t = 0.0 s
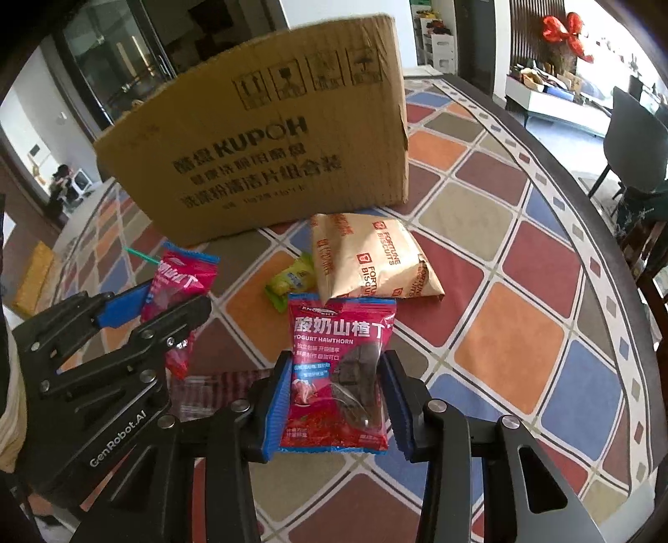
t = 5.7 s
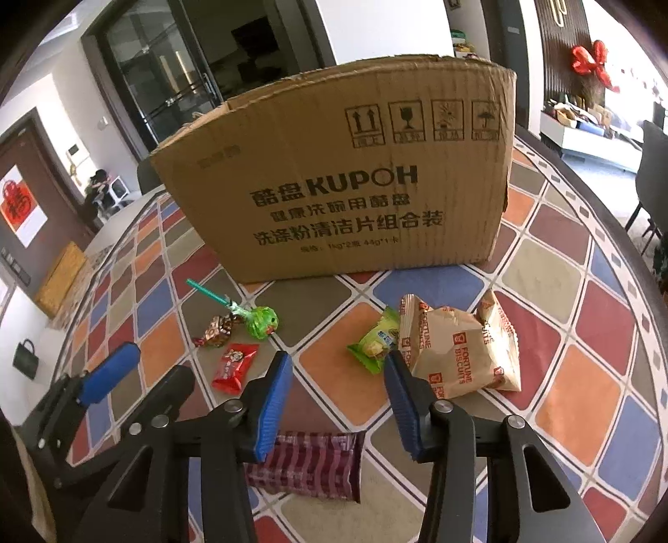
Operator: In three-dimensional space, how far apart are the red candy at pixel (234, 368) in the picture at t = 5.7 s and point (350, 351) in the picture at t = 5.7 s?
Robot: 0.085 m
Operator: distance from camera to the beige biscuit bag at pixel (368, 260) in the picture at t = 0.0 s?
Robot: 0.128 m
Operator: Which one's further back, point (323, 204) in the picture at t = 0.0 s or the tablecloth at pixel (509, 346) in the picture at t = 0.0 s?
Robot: point (323, 204) in the picture at t = 0.0 s
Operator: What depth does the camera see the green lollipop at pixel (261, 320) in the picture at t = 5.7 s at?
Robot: 0.180 m
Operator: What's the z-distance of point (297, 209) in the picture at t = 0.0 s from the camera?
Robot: 0.198 m
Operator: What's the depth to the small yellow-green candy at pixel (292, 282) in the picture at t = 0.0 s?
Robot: 0.168 m
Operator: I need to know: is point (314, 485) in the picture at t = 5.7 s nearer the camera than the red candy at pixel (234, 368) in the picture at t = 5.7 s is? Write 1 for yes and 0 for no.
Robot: 1
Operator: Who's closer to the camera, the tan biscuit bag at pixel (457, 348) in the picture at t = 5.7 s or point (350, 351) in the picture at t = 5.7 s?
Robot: the tan biscuit bag at pixel (457, 348) in the picture at t = 5.7 s
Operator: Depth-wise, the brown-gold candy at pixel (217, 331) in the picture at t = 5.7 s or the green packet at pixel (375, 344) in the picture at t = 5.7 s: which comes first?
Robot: the green packet
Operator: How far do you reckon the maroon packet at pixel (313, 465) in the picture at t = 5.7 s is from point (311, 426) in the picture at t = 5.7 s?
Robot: 0.027 m
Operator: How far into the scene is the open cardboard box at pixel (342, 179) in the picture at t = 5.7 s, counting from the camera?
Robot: 0.136 m
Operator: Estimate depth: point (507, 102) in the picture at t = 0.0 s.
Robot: 1.468 m
